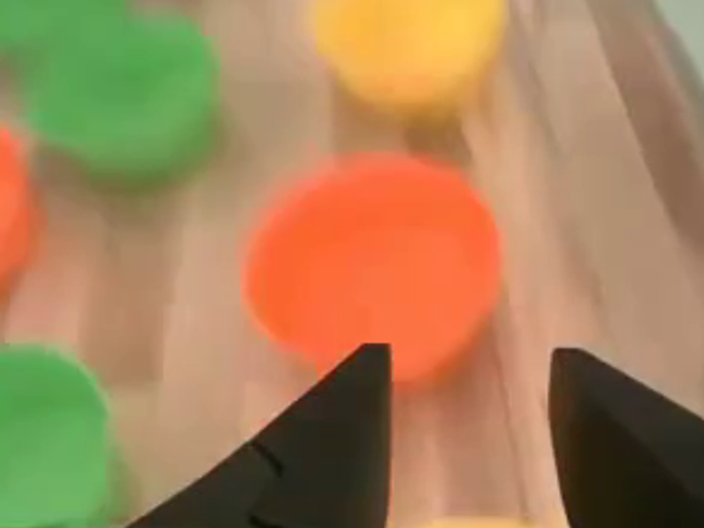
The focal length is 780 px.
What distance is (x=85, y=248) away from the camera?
457 mm

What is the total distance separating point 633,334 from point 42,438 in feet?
0.924

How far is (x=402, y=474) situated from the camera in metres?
0.337

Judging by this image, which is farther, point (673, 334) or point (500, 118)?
point (500, 118)

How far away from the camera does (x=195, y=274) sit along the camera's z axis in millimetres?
428

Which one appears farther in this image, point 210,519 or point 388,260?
point 388,260

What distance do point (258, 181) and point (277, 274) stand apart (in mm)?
101

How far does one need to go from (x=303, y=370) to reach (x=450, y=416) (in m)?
0.075

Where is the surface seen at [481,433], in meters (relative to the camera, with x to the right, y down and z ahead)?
(0.057, 0.074, 0.342)

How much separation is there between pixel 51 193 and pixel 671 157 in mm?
369

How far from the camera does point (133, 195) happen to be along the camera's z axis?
1.564 ft

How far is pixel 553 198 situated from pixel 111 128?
29.0 centimetres

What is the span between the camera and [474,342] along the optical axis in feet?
1.213

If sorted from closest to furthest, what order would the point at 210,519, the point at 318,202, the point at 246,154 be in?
the point at 210,519 < the point at 318,202 < the point at 246,154

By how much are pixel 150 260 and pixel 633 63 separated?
12.28 inches

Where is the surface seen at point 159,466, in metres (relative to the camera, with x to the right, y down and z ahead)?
(-0.087, 0.092, 0.362)

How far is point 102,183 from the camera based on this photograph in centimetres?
47.8

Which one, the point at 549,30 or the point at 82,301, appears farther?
the point at 549,30

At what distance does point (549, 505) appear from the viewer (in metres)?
0.317

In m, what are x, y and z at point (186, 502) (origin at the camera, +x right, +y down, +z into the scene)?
(-0.014, 0.020, 0.065)

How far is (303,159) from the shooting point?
470 mm

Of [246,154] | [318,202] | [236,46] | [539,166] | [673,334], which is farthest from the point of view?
[236,46]

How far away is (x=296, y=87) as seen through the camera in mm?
514
